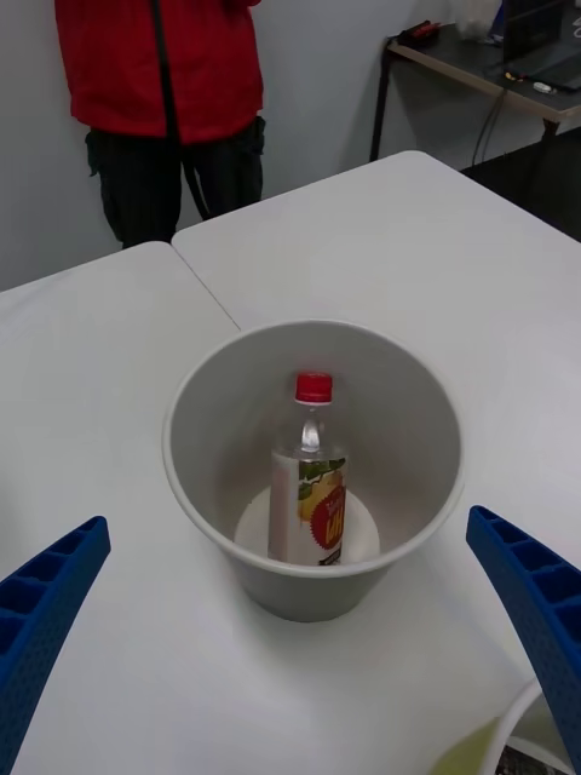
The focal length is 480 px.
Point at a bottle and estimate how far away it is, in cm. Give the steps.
Position in the image: (308, 488)
Opposite edges: (272, 467), (345, 470)
Size in pixels = sqrt((345 - 272)**2 + (470 - 467)**2) = 73 px
Physical size ~ 6.1 cm
Depth = focal length * physical size / size in pixels = 480 * 6.1 / 73 = 40.1 cm
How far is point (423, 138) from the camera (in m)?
1.997
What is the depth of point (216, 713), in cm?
41.1
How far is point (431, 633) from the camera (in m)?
0.452
